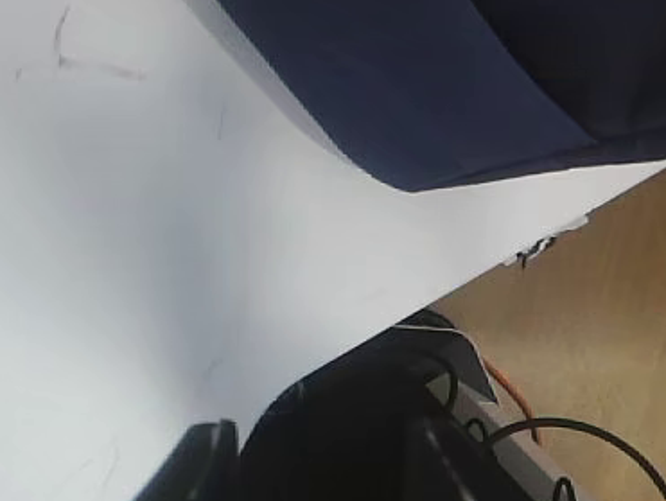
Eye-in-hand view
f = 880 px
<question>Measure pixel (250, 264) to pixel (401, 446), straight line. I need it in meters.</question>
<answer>0.467</answer>
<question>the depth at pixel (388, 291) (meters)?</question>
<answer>0.368</answer>
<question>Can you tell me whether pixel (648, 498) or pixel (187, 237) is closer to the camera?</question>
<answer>pixel (187, 237)</answer>
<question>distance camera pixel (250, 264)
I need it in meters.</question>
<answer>0.344</answer>
